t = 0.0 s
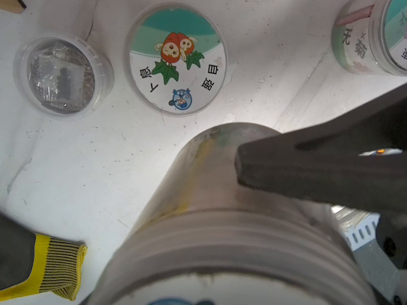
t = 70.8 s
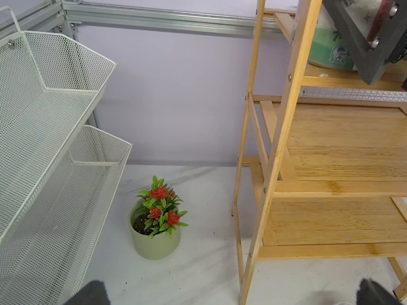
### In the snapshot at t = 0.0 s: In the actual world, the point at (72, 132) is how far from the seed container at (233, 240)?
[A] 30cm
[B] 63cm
A

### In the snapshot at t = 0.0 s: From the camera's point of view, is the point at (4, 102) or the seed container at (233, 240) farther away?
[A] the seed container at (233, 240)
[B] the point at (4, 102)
B

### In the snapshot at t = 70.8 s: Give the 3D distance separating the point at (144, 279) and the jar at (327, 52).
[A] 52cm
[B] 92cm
A

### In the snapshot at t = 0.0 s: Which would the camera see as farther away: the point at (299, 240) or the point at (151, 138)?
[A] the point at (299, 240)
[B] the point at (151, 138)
B

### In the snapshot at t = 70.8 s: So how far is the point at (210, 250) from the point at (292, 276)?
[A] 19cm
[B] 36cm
A

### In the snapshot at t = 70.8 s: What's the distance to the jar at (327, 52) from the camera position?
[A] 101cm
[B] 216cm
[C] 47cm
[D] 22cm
D

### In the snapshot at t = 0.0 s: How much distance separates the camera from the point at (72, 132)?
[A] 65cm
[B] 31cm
B

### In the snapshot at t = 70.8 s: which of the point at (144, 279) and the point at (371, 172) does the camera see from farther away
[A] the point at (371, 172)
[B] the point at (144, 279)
B

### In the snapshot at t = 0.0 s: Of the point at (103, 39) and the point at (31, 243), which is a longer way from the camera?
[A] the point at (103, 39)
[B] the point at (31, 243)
B

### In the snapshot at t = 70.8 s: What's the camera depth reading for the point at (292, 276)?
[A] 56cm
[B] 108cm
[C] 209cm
A

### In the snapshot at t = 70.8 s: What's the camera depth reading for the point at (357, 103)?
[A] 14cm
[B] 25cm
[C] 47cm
C

